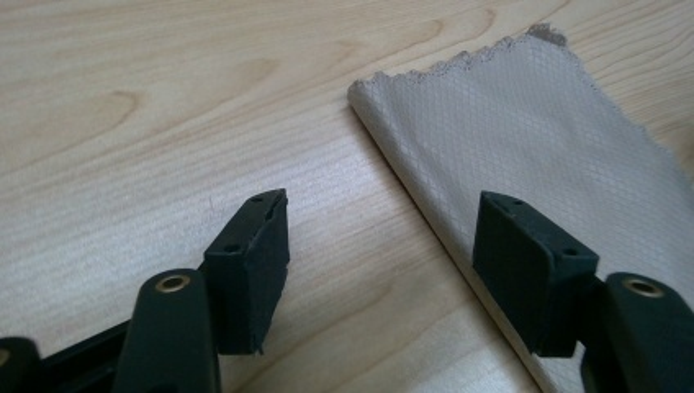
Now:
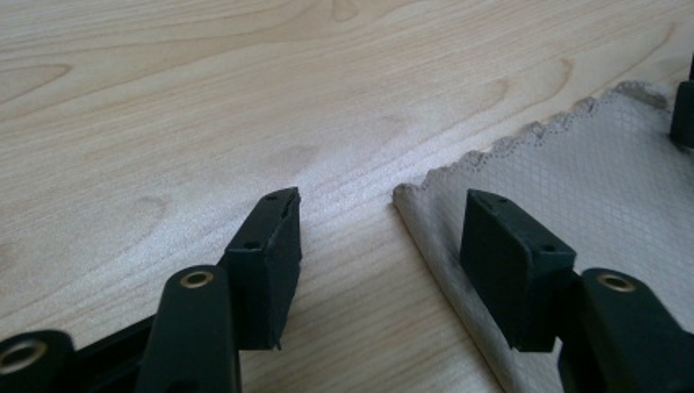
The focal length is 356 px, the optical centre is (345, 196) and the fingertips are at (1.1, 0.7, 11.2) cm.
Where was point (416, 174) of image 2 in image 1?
[366, 76]
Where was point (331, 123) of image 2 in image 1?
[291, 43]
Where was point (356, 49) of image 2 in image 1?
out of view
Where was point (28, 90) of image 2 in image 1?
out of view
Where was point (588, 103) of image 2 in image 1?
[507, 42]
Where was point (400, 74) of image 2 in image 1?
[351, 9]
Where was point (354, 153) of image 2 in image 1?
[312, 67]
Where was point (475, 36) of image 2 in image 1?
out of view
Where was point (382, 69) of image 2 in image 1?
[336, 4]
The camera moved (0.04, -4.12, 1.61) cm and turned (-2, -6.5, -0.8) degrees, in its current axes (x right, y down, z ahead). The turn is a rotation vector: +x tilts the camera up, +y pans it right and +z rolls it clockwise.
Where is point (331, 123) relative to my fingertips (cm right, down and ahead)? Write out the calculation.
Match in image 1: (291, 43)
Lens distortion: small
Corrected for the turn = (291, 43) rotated by (2, 6.5, 0.8) degrees = (333, 29)
Disparity in y = 29 - 123 = -94 px
Pixels from centre = 29 - 196 = -167 px
Depth = (focal length * move down - pixels from centre * move ahead) / disparity = (356 * (-4.12) - (-167) * 1.61) / (-94) = (-1466.72 - (-268.87)) / (-94) = -1197.85 / (-94) = 12.7 cm
Right of the camera = (x - centre x) * depth / focal length = (331 - 345) * 12.7 / 356 = -0.5 cm
Down from the camera = (y - centre y) * depth / focal length = (123 - 196) * 12.7 / 356 = -2.6 cm
From the fingertips = (right, down, depth) - fingertips = (-0.5, -2.6, 12.7) - (1.1, 0.7, 11.2) = (-1.6, -3.3, 1.5) cm
Between the fingers? no
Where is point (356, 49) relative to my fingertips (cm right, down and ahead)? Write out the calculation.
Match in image 1: out of view, so can't triangulate
Estimated depth ~ 14.0 cm
Right of the camera = (x - centre x) * depth / focal length = (356 - 345) * 14.0 / 356 = 0.4 cm
Down from the camera = (y - centre y) * depth / focal length = (49 - 196) * 14.0 / 356 = -5.8 cm
From the fingertips = (right, down, depth) - fingertips = (0.4, -5.8, 14.0) - (1.1, 0.7, 11.2) = (-0.7, -6.5, 2.8) cm
Between the fingers? no
